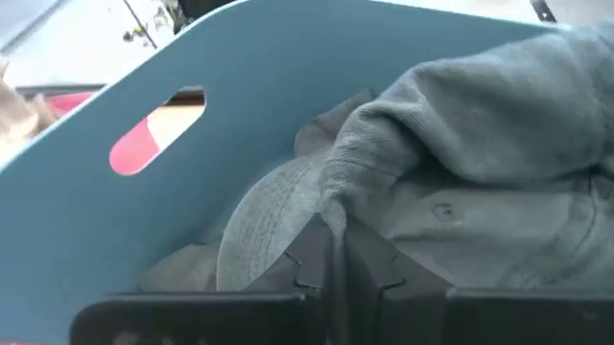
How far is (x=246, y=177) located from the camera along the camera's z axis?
8.84 inches

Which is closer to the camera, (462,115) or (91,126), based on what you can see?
(462,115)

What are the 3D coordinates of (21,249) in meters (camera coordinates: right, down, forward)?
(-0.126, 0.033, 0.136)

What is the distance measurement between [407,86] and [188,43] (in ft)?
0.376

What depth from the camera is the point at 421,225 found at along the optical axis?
0.116m

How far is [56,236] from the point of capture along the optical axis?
0.146 meters

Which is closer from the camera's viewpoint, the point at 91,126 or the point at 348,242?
the point at 348,242

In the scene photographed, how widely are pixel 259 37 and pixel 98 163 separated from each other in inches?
4.39

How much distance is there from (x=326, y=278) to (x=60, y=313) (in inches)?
6.38

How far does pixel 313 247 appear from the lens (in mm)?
77

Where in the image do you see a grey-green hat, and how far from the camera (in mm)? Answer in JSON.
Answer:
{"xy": [460, 125], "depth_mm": 121}

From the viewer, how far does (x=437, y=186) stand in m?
0.127

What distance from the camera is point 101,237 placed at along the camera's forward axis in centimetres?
16.4

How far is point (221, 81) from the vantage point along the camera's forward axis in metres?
0.184

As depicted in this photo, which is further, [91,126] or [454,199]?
[91,126]

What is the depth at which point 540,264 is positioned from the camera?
11.0 centimetres

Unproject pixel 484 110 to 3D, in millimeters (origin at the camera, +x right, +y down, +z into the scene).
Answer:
(69, -25, 120)

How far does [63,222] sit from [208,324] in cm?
15.4
